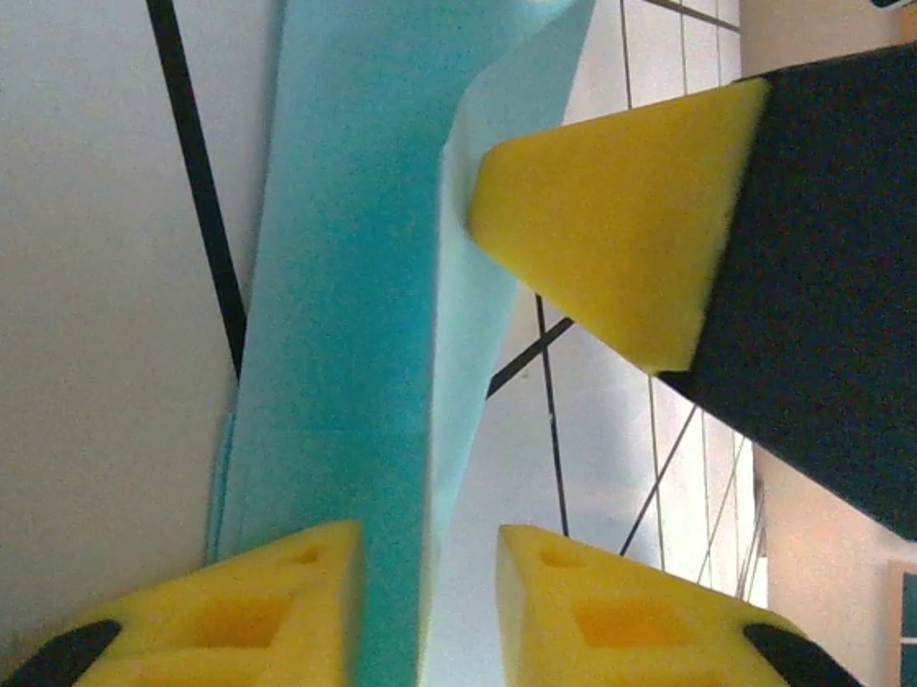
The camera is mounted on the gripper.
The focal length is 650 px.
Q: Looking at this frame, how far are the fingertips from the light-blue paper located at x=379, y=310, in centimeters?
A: ~4 cm
